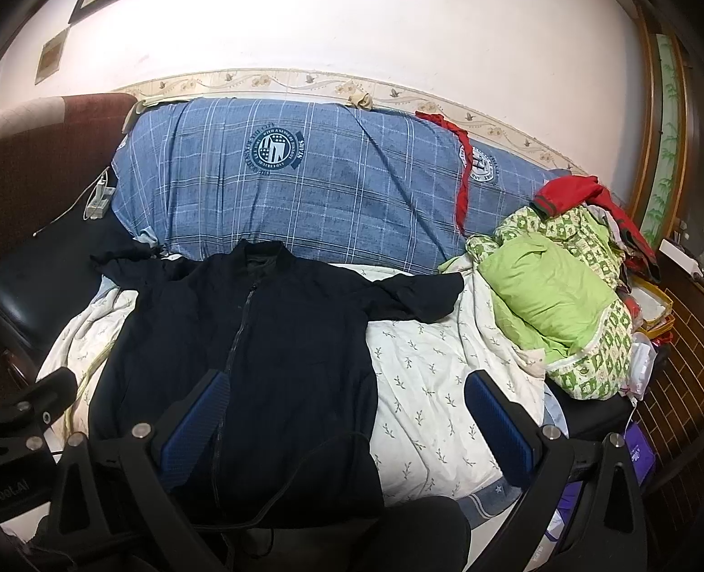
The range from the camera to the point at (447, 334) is 21.9 inches.
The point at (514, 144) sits 36.1 inches from the camera.
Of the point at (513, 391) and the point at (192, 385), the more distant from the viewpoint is the point at (513, 391).
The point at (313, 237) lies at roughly 27.9 inches from the camera.
